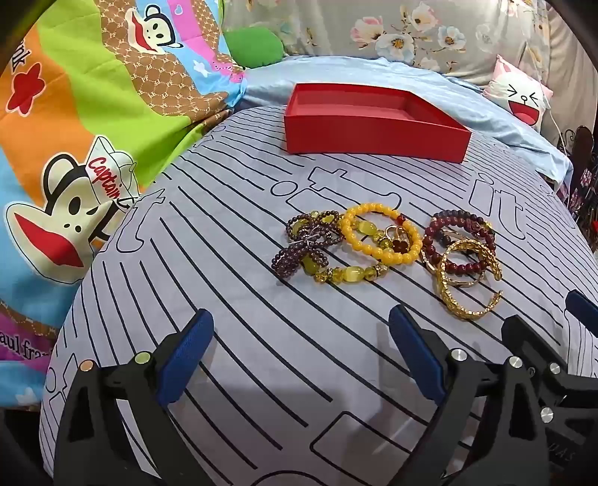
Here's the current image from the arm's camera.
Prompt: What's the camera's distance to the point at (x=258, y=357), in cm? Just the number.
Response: 11.4

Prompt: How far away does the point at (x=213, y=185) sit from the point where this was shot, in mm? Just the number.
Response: 226

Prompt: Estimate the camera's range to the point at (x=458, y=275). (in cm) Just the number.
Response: 14.0

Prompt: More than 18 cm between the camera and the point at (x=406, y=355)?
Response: no

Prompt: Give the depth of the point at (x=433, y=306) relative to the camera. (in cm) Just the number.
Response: 12.6

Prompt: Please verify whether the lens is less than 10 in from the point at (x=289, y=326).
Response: yes

